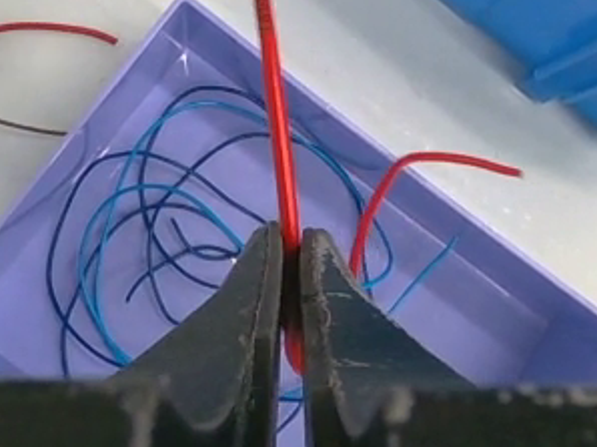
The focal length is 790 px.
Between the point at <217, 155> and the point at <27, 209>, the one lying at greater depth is the point at <217, 155>.
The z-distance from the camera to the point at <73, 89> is 356 millimetres.
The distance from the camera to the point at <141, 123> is 354 millimetres.
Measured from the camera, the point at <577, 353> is 343 millimetres away.
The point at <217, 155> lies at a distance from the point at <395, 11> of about 114 millimetres.
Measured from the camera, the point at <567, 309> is 331 millimetres away.
